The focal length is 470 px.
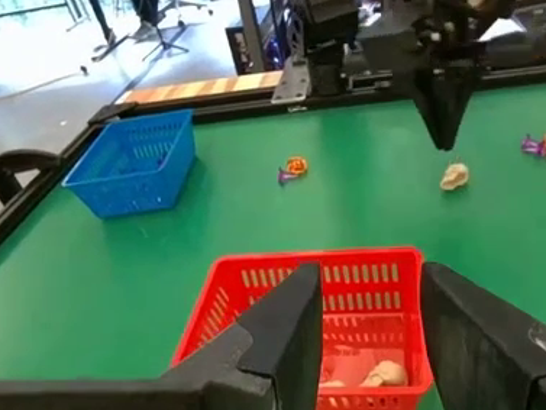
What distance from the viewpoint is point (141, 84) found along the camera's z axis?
133.28 inches

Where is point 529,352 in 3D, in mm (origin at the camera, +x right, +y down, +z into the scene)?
(35, 20, 61)

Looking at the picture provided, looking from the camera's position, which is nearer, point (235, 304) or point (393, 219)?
point (235, 304)

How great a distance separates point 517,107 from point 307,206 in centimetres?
31.0

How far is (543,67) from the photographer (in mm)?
602

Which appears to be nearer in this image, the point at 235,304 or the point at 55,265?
the point at 235,304

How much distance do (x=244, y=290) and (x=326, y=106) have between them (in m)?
0.381

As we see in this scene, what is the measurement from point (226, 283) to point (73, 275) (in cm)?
20.4

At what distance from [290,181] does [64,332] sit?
264 mm

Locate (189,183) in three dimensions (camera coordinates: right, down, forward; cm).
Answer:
(-9.9, -2.6, 58.0)

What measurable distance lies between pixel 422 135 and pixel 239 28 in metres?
2.070

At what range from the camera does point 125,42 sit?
419.5cm

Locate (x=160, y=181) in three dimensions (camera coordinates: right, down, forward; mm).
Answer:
(-118, -25, 516)

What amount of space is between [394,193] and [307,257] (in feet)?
0.554

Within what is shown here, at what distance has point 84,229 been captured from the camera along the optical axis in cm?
54.4

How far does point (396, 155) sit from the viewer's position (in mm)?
531

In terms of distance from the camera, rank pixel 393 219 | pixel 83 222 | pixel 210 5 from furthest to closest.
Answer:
1. pixel 210 5
2. pixel 83 222
3. pixel 393 219

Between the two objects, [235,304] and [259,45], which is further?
[259,45]

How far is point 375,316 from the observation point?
0.346m

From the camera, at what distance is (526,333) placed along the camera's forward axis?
0.066 metres

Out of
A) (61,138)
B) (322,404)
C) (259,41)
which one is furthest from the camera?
(61,138)

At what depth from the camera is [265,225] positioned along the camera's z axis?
477 mm

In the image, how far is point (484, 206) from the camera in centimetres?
42.4
